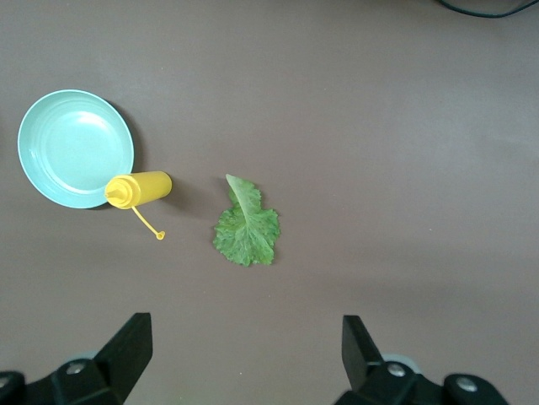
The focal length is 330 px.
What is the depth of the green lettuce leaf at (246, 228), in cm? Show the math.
Real span: about 14.3 cm
Opposite edges: (239, 264), (256, 187)
Span in pixels = sqrt((256 - 239)^2 + (264 - 187)^2) = 79 px
Depth = focal length * real span / span in pixels = 330 * 14.3 / 79 = 59.7 cm
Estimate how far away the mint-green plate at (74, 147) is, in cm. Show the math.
Real span: about 19.7 cm
Opposite edges: (38, 190), (109, 104)
Span in pixels = sqrt((109 - 38)^2 + (190 - 104)^2) = 112 px
Depth = focal length * real span / span in pixels = 330 * 19.7 / 112 = 58.0 cm
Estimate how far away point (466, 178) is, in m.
0.56
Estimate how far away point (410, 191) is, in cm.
56.9
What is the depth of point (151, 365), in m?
0.64
